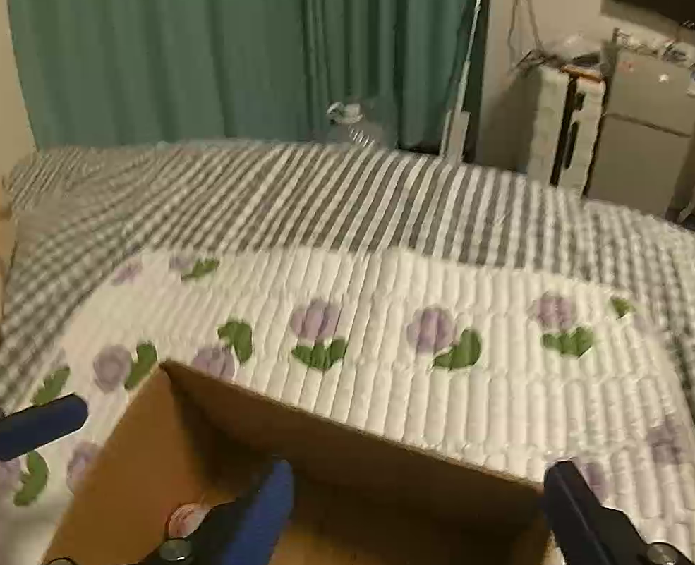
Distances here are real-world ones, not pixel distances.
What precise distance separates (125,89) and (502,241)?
49.89 inches

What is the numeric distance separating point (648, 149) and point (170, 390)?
1.950 metres

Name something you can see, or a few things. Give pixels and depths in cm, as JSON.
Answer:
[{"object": "bed", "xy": [420, 299], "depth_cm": 37.5}]

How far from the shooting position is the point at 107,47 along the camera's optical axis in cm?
102.2

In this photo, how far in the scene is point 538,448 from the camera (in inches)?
10.22

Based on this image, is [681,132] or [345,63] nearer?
[681,132]

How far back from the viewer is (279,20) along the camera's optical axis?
1827 mm

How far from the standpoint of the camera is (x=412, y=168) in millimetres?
532

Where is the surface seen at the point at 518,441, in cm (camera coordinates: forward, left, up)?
(26.7, -11.6, -10.8)

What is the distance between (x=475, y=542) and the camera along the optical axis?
222 mm

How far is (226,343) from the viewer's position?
370 mm

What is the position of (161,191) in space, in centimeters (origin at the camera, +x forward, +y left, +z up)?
(54.3, 25.2, 12.8)

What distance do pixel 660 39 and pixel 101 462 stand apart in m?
2.328

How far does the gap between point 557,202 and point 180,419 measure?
0.456 metres

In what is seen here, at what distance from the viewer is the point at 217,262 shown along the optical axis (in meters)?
0.453

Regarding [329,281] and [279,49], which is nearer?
[329,281]

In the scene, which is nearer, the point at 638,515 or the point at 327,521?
the point at 638,515

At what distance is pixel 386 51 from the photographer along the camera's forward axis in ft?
6.659
